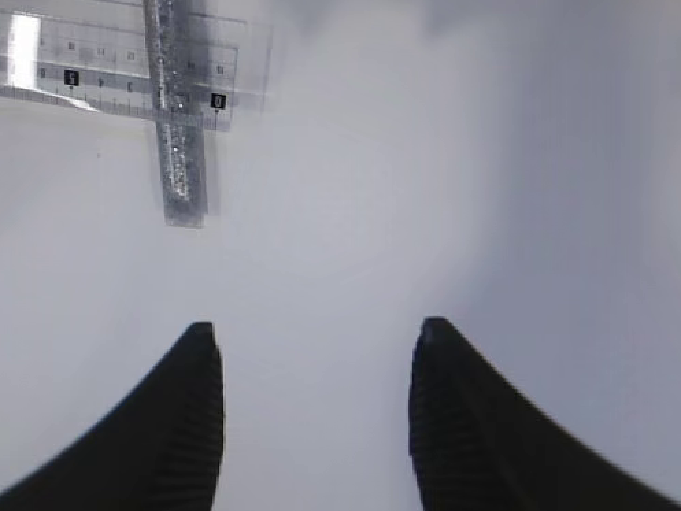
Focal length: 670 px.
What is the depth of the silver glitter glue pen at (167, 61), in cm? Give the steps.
Physical span ≈ 1.3 cm
Edges: (150, 63), (188, 59)
Span in pixels = √((188 - 150)² + (63 - 59)²) = 38 px
Depth = focal length × physical span / span in pixels = 670 × 1.3 / 38 = 22.9 cm
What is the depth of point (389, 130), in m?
0.240
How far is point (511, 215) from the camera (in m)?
0.246
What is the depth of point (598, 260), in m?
0.249
